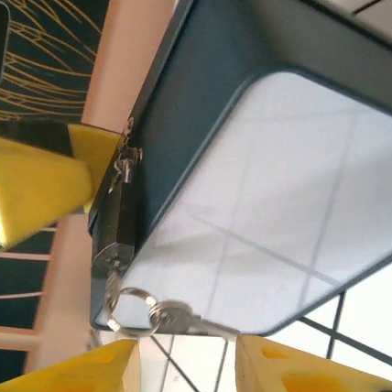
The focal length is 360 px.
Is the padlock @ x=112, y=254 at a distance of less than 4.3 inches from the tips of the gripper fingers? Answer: yes
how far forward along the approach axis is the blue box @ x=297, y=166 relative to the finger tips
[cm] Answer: 4.4
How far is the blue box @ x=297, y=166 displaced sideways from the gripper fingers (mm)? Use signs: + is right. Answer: +36
